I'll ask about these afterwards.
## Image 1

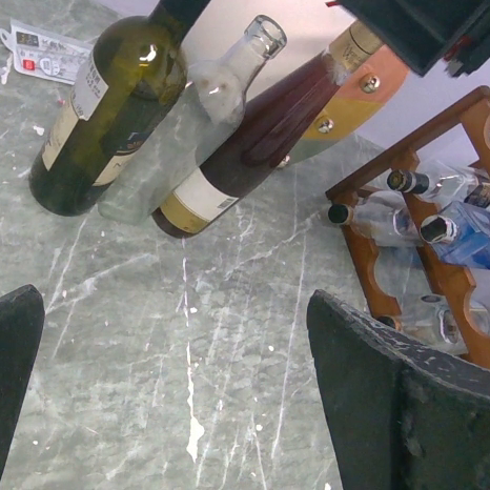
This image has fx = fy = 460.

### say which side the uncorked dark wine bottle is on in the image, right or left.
left

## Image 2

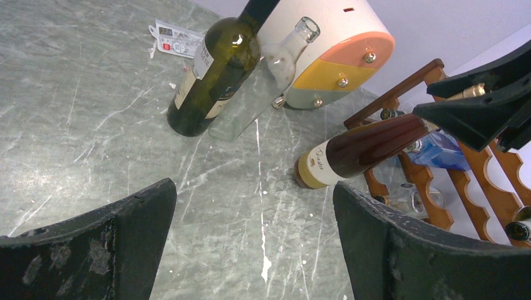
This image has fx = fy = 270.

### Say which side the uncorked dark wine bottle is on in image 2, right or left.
right

